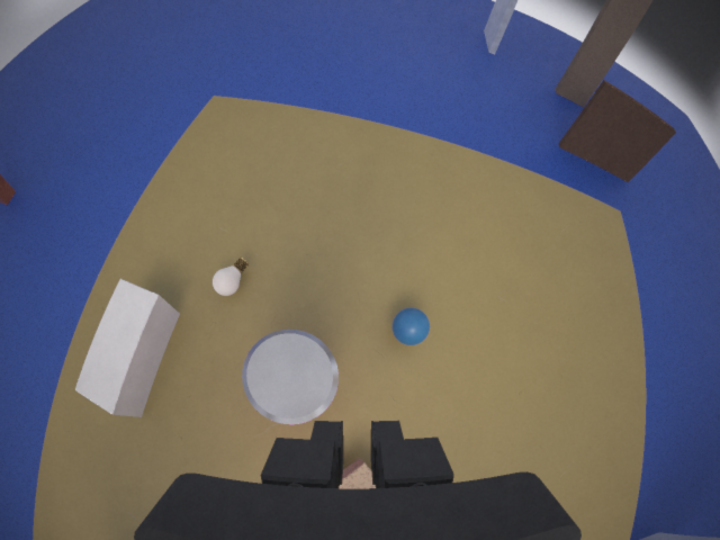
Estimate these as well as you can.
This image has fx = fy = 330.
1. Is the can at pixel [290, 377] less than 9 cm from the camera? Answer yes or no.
No.
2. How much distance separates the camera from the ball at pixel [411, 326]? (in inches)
12.7 in from the camera.
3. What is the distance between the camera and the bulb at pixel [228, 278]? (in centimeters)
Roughly 33.0 cm from the viewpoint.
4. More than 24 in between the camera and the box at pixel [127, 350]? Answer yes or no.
No.
